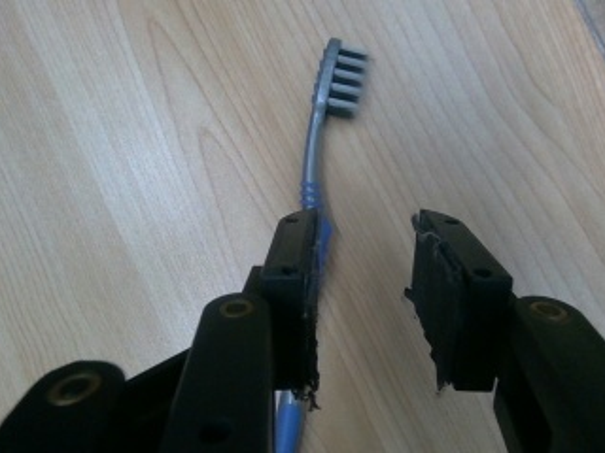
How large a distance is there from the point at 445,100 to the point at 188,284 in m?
0.125

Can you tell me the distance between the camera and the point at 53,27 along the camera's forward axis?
0.559 feet

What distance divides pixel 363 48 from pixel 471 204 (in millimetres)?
76

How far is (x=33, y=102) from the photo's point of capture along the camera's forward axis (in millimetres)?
169

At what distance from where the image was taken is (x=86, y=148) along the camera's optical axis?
168mm

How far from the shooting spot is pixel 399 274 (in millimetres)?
159

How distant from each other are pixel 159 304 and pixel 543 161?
6.36 inches

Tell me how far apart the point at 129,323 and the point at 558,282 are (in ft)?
0.554

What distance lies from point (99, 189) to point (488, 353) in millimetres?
152

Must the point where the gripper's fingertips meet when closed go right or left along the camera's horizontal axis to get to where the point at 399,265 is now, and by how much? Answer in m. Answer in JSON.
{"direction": "right", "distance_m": 0.023}

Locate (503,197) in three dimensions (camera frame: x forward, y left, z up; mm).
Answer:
(157, -80, 12)

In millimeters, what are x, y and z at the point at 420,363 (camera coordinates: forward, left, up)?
(157, -46, -53)

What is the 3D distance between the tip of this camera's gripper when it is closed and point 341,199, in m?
0.052

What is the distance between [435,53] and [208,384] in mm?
154

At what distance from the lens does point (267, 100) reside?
0.164 meters

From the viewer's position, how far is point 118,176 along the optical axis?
166 millimetres

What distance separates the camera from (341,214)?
0.528 ft

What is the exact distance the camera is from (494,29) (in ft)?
0.526

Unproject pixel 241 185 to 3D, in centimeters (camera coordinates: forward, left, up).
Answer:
(16.4, 2.4, 1.6)

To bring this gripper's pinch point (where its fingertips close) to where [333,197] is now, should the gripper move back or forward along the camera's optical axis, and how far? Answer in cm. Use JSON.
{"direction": "forward", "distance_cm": 5.0}

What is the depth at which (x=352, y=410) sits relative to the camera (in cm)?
15.8

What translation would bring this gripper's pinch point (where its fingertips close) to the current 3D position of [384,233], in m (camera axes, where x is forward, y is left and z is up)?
(0.048, -0.017, 0.004)
